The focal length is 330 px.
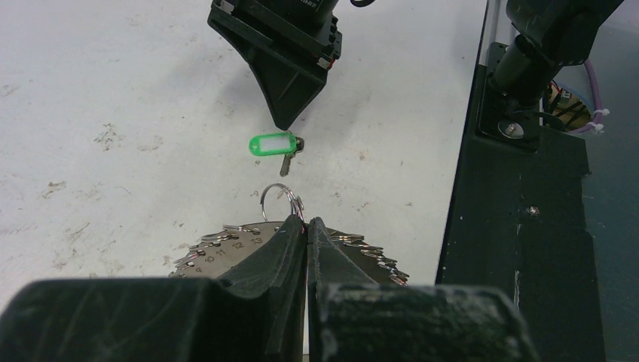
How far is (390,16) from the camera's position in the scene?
504mm

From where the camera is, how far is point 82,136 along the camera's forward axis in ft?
1.088

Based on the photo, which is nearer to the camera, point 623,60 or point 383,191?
point 383,191

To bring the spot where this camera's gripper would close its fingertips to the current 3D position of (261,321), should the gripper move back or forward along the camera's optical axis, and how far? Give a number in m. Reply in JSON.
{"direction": "back", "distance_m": 0.100}

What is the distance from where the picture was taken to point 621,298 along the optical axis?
28.0 cm

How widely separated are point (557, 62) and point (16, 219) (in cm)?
53.1

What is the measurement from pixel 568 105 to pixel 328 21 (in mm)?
354

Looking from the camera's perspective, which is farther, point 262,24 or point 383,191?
point 383,191

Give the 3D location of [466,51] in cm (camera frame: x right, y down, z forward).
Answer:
(21.5, -19.3, 46.8)

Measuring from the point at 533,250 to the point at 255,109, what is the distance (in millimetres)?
315

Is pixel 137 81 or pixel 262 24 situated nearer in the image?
pixel 262 24

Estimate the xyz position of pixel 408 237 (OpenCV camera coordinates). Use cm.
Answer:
(8.3, 4.8, 29.8)

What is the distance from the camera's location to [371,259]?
0.166 m

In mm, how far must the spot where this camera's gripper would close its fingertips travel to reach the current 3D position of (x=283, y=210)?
155

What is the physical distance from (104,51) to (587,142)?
0.604 metres

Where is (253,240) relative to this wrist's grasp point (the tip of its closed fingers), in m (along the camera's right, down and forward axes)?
(-0.027, 0.011, 0.016)

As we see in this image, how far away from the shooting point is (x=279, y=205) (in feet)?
1.002

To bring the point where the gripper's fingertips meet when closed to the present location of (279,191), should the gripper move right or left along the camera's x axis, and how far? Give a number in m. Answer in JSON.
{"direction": "left", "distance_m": 0.031}

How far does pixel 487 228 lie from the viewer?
0.308 meters

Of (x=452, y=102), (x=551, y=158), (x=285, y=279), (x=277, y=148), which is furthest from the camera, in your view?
(x=452, y=102)

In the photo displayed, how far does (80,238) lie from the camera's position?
27.3cm

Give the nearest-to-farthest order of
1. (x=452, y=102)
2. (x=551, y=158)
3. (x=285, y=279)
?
(x=285, y=279)
(x=551, y=158)
(x=452, y=102)

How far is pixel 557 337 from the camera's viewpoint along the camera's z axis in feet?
0.844

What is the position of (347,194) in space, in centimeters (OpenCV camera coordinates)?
(2.9, 0.9, 31.8)

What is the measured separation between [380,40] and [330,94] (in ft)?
0.471

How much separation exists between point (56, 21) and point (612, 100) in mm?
754

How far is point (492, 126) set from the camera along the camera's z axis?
0.378 meters
